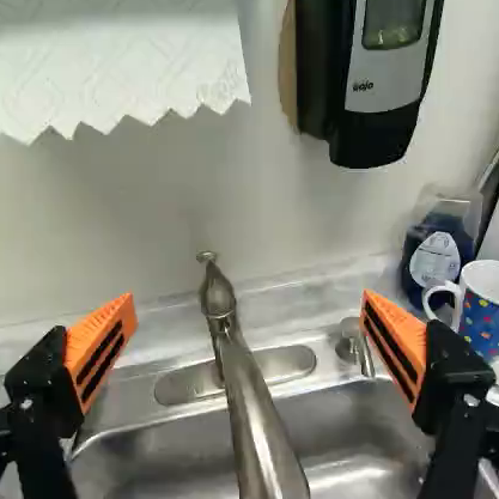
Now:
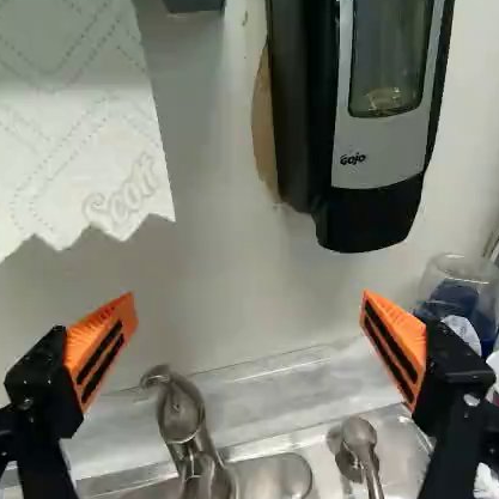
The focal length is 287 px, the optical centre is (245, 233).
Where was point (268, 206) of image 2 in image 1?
[289, 136]
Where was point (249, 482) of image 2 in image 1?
[266, 364]
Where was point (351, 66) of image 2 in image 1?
[366, 4]
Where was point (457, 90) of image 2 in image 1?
[457, 31]
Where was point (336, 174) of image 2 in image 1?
[349, 98]
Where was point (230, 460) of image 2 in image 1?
[251, 349]
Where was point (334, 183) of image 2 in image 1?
[347, 106]
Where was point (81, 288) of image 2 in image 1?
[131, 206]
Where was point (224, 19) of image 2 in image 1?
out of view
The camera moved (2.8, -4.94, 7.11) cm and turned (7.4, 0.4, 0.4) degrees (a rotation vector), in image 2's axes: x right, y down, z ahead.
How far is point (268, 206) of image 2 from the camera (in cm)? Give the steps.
Same point in image 1: (289, 136)
Lens distortion: small
Corrected for the turn = (289, 136) rotated by (-7.4, -0.4, -0.4) degrees = (285, 176)
Parallax in y = 176 - 206 = -30 px
Pixels from centre = 176 - 233 = -57 px
Depth = (focal length * move down - pixels from centre * move ahead) / parallax = (287 * (-4.94) - (-57) * 7.11) / (-30) = (-1417.78 - (-405.27)) / (-30) = -1012.51 / (-30) = 33.8 cm
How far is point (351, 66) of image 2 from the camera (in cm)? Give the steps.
Same point in image 1: (366, 4)
Lens distortion: small
Corrected for the turn = (366, 4) rotated by (-7.4, -0.4, -0.4) degrees = (352, 59)
Parallax in y = 59 - 66 = -7 px, too small to triangulate
Depth ≈ 19.2 cm
